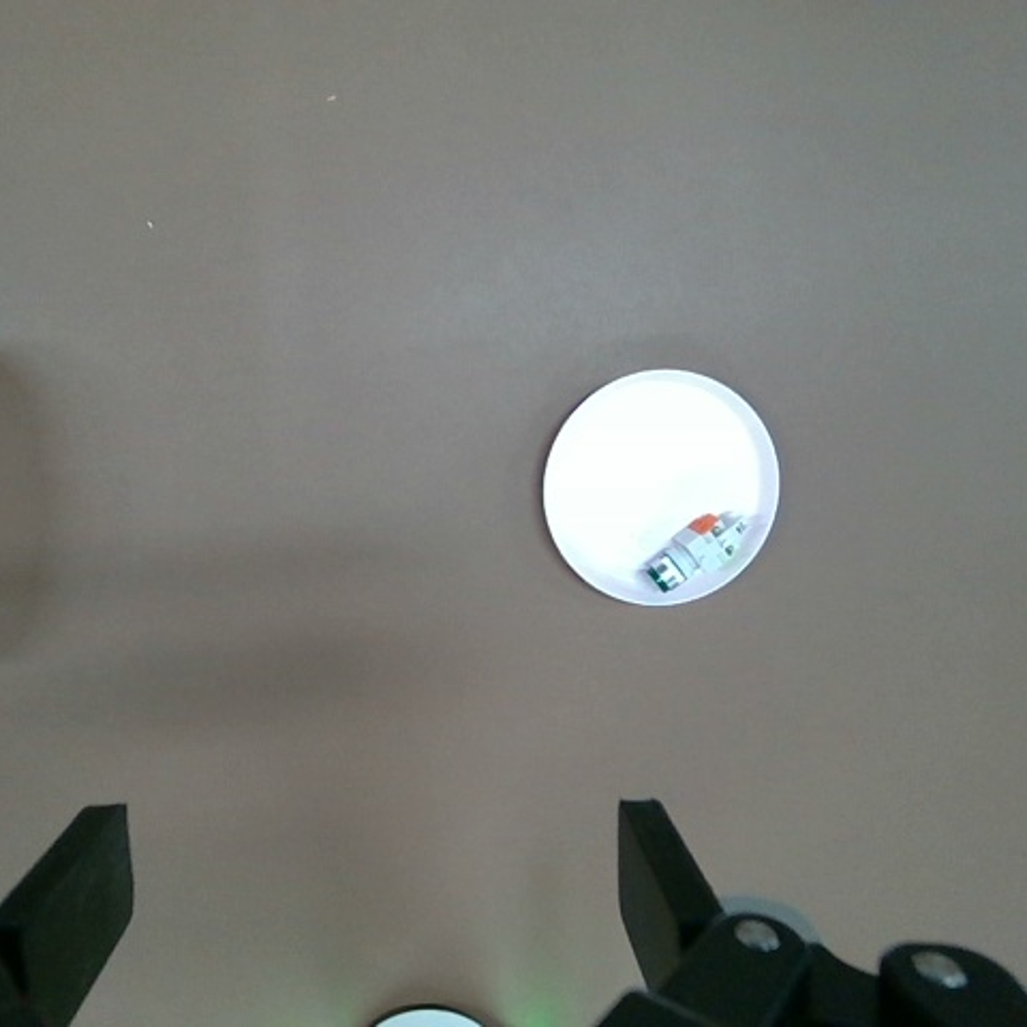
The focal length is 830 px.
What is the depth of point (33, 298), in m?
0.641
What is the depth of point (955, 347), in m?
0.650
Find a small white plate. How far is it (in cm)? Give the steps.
Pixel: (664, 448)
Endpoints: (544, 487), (777, 487)
Span in pixels = 777 - 544 = 233 px
True span ≈ 18.4 cm
Depth = focal length · true span / span in pixels = 830 · 18.4 / 233 = 65.5 cm
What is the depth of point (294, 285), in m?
0.641
